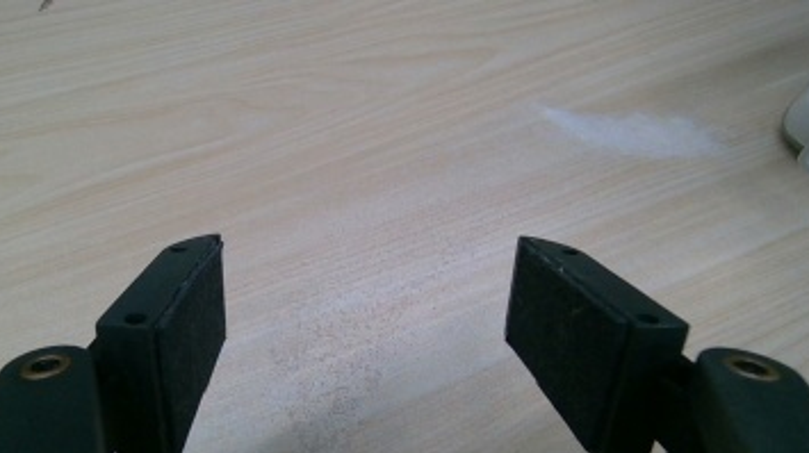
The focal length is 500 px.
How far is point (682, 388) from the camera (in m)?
0.071
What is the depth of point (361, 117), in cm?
20.1
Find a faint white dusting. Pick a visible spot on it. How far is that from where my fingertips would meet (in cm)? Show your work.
Where the fingertips would meet: at (381, 282), depth ≈ 11.2 cm
Faint white dusting: at (641, 135), depth ≈ 19.0 cm
Forward = object depth − fingertip depth = 19.0 − 11.2 = 7.8 cm
Right of the fingertips ≈ 10.8 cm
Down from the fingertips ≈ -5.6 cm
Straight-line distance = √(forward² + right² + down²) = √(7.8² + 10.8² + (-5.6)²) = 14.5 cm
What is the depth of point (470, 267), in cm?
15.5
